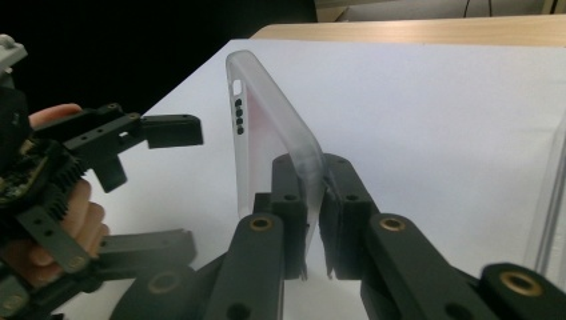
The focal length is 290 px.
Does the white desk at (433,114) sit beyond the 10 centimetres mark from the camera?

Yep.

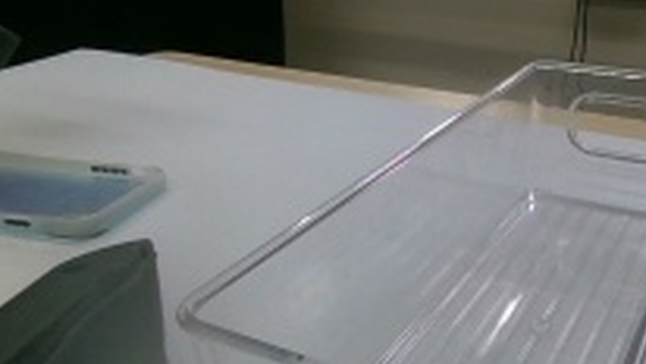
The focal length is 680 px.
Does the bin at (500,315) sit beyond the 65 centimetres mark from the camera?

Nope.

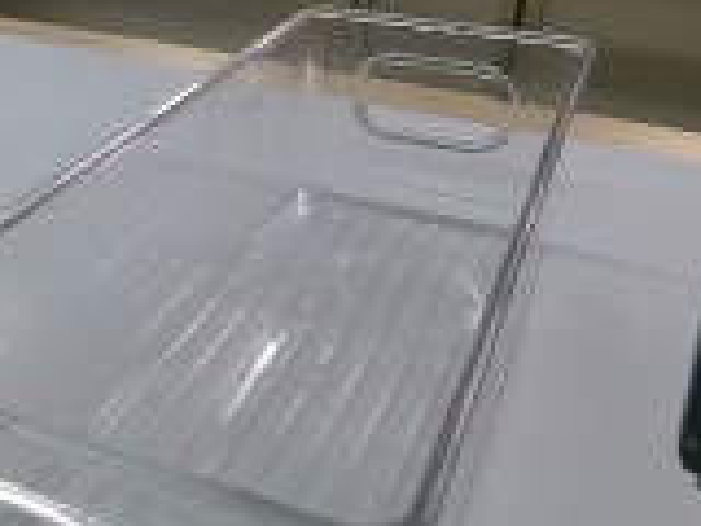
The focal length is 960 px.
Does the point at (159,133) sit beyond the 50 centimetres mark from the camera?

Nope.

